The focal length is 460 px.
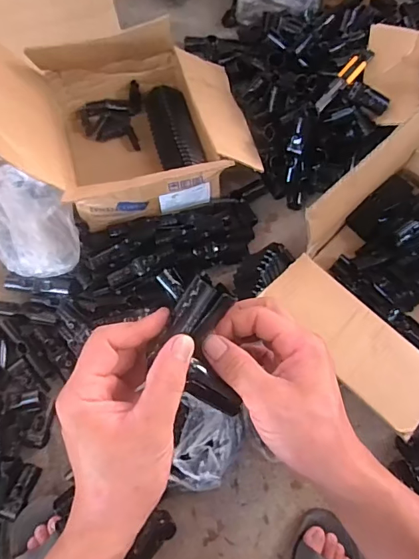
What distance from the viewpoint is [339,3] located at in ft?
3.55

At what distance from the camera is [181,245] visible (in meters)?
0.86

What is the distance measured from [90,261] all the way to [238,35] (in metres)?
0.69

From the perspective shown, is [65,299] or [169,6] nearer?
[65,299]

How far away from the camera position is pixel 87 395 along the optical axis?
300 mm

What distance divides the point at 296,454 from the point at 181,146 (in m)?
0.80

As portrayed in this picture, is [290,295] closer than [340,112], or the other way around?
[290,295]

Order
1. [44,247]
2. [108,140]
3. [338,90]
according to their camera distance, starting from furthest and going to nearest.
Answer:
[108,140] → [338,90] → [44,247]

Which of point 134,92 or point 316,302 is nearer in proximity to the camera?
point 316,302

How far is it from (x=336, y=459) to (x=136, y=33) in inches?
33.37

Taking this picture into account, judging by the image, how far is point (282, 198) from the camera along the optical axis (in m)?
0.94

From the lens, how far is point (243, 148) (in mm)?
875

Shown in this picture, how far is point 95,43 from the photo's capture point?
866 mm

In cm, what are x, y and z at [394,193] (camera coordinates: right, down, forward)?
(34.9, -16.1, 84.1)

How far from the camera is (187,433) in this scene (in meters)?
0.74

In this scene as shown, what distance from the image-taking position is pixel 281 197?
94.2cm

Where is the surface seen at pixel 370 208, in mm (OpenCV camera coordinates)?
(298, -131, 828)

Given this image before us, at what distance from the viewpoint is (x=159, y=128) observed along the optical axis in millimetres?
1005

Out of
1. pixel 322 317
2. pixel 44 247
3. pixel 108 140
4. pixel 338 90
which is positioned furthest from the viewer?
pixel 108 140

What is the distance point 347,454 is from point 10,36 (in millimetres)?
1096

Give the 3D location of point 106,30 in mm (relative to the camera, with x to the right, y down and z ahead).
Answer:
(-238, -580, 1091)

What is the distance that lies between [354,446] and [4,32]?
109.5 cm

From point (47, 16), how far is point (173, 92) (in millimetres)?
315
